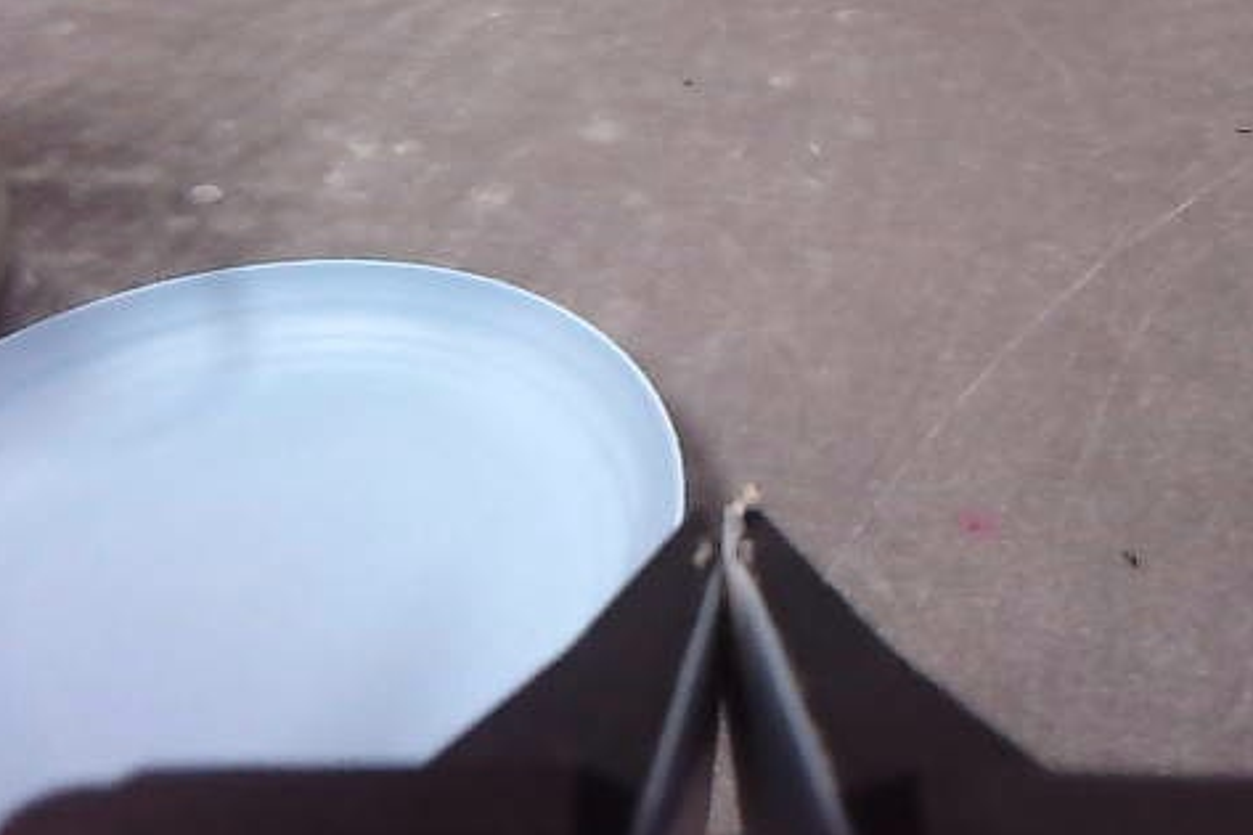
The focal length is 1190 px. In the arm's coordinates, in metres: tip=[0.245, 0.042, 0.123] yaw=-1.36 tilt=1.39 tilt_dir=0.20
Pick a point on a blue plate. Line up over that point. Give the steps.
Blue plate: pixel (226, 550)
Going straight down, the gripper lands: below the image
Gap right in the image ≈ -0.112 m
Gap up in the image ≈ 0.112 m
Image right, in the arm's axes = (cos(yaw), sin(yaw)) = (cos(-1.36), sin(-1.36)) = (0.209, -0.978)
Image up, in the arm's axes = (-sin(yaw), cos(yaw)) = (0.978, 0.209)
Move = gap right × image right + gap up × image up = -0.112 × (0.209, -0.978) + 0.112 × (0.978, 0.209) = (0.086, 0.133) m
Target = tip + move = (0.245, 0.042) + (0.086, 0.133) = (0.331, 0.175) m
Length of the move = √(0.086² + 0.133²) = 0.158 m
Lined up already (within 0.02 m)? 0.158 ≥ 0.02, so no
